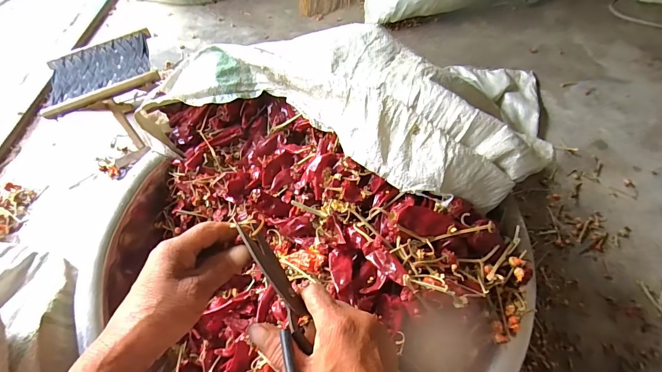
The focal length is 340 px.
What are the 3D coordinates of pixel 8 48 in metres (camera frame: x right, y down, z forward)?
(-1.305, -0.557, 1.373)

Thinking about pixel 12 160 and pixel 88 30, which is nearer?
pixel 12 160

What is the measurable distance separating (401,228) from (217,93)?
39.4 cm

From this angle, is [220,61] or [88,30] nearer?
[220,61]

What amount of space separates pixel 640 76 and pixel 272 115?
1.261 meters

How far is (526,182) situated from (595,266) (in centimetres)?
25.1

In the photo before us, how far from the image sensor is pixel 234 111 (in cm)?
60.4

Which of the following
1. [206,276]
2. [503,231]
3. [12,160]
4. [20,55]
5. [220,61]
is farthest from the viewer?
[20,55]

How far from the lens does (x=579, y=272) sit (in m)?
0.813

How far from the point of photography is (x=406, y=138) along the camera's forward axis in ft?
1.393

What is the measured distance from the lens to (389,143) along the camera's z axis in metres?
0.431

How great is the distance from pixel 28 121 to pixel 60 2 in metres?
0.796

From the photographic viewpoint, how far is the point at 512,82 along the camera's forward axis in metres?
1.139

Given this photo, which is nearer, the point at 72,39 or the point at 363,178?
the point at 363,178

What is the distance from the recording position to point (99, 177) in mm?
987

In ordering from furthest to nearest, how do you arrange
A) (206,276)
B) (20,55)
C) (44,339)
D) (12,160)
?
(20,55)
(12,160)
(44,339)
(206,276)

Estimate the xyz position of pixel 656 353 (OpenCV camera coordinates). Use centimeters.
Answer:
(68.3, 35.1, 71.3)

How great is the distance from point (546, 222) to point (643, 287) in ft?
0.776

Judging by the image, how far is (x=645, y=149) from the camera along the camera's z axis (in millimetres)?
984

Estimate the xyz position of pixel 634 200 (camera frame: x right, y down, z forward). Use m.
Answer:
(0.809, 0.039, 0.905)

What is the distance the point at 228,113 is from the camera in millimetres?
605

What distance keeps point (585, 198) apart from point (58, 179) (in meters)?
1.482

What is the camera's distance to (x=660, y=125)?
100.6 centimetres
